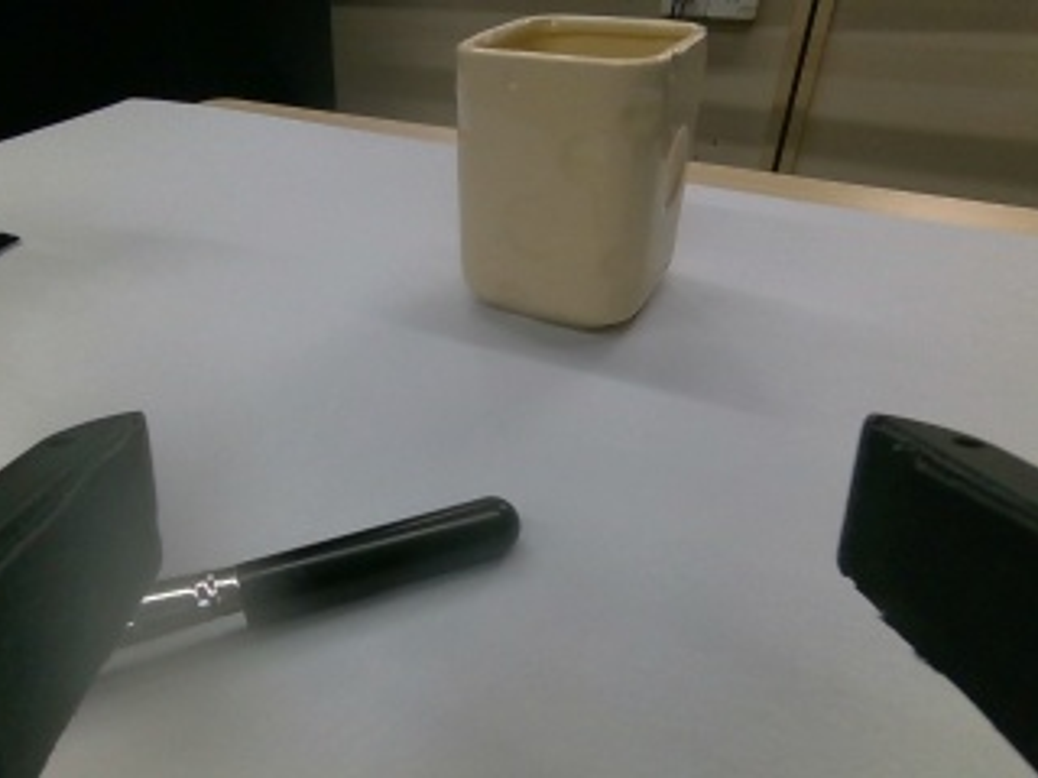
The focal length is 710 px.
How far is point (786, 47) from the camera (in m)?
1.291
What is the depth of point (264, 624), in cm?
19.0
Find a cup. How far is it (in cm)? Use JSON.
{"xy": [579, 85], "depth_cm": 24.0}
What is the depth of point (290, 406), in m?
0.268
